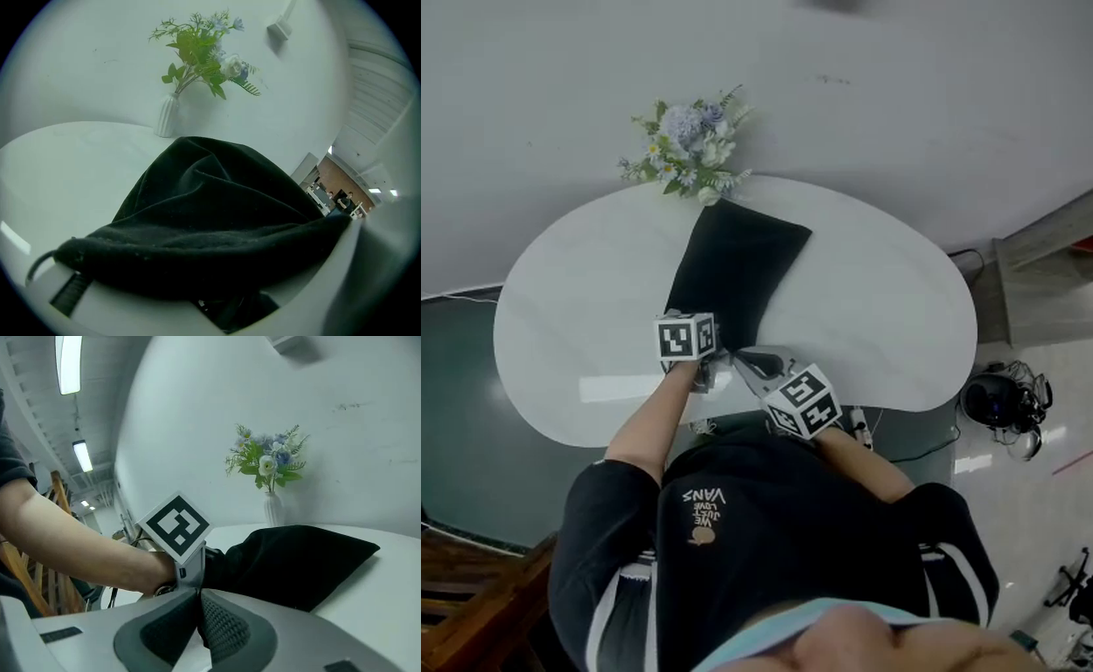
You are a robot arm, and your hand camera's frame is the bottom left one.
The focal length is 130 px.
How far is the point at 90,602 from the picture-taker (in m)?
1.133

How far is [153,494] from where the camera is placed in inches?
51.80

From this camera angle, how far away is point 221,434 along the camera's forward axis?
54.1 cm

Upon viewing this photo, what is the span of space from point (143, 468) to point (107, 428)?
1.646 meters

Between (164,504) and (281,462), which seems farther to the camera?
(281,462)

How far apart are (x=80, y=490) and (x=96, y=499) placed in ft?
1.893

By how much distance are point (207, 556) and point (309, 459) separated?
0.408m

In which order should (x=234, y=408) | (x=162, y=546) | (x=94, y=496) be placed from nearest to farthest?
(x=162, y=546) < (x=234, y=408) < (x=94, y=496)

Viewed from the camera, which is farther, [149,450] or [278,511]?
[149,450]

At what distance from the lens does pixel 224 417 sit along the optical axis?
0.504 metres

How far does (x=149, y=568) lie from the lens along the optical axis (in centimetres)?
13.2

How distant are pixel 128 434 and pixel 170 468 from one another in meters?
1.042

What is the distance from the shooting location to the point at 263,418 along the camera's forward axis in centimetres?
40.4

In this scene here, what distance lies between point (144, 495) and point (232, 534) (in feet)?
4.600

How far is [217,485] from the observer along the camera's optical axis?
2.108 feet

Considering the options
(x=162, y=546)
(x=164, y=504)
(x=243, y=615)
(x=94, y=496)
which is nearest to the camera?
(x=243, y=615)

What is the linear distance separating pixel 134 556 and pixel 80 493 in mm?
4795

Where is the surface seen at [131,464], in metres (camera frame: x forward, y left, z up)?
(1.589, 1.048, 0.571)

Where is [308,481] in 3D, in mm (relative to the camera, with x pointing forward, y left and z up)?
(362, -300, 74)

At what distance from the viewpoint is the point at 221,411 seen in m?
0.502

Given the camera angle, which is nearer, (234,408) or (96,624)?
(96,624)

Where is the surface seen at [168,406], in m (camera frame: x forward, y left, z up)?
(0.715, 0.241, 0.616)

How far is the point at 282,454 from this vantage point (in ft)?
0.823
